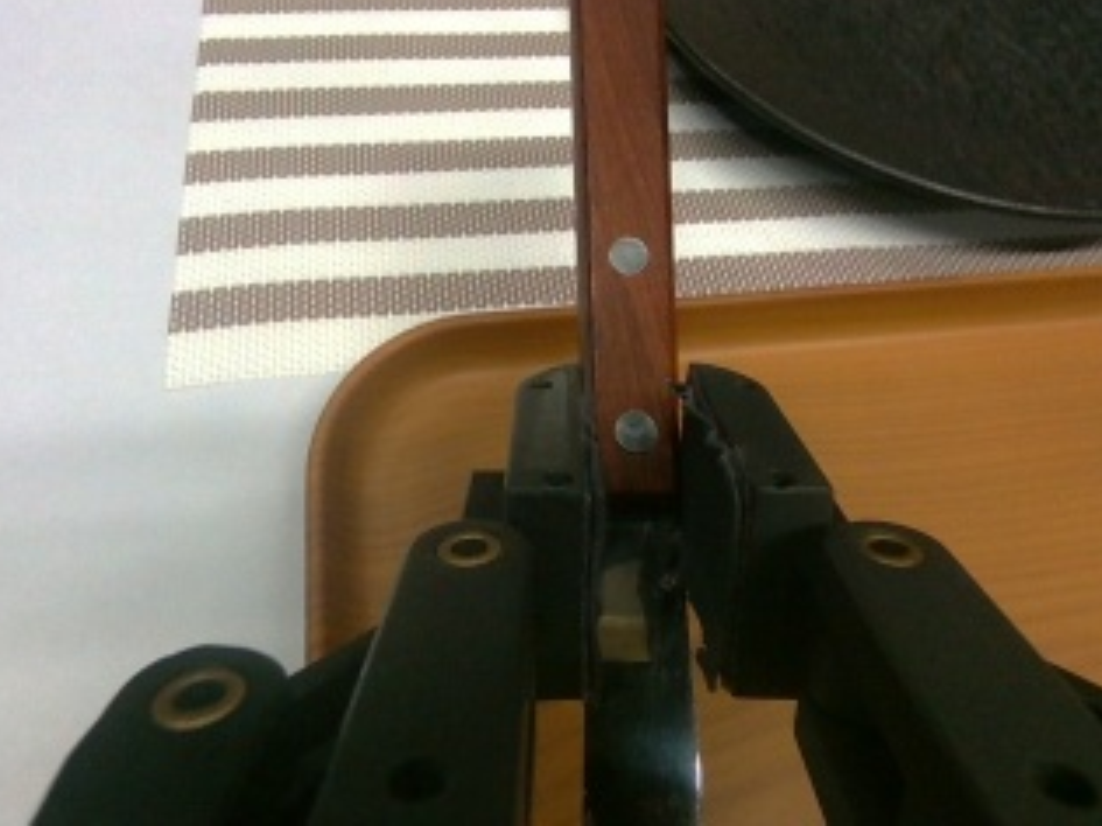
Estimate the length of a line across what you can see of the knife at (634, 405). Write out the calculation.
Physical size ≈ 1.1 cm
Endpoints: (581, 406), (676, 405)
Apparent size = √((676 − 581)² + (406 − 405)²) = 95 px
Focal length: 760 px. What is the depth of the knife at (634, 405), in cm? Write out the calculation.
Depth = focal length × physical size / apparent size = 760 × 1.1 / 95 = 8.8 cm
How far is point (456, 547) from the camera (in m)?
0.073
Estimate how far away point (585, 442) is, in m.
0.086
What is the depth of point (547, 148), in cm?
20.5
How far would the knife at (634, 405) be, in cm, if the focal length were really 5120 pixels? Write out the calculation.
Depth = focal length × physical size / apparent size = 5120 × 1.1 / 95 = 59.3 cm
